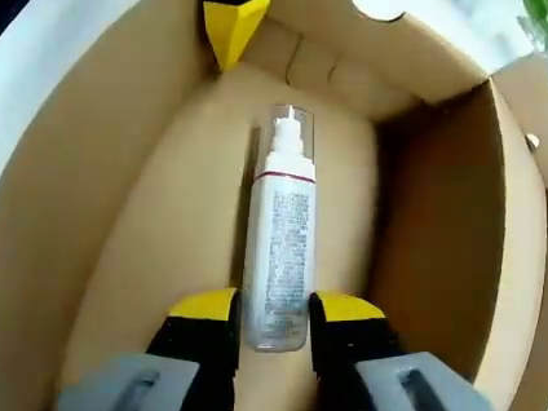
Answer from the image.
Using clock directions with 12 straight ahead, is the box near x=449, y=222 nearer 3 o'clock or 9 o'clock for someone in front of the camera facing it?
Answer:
9 o'clock
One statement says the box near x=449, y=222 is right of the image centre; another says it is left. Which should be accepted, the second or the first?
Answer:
the first
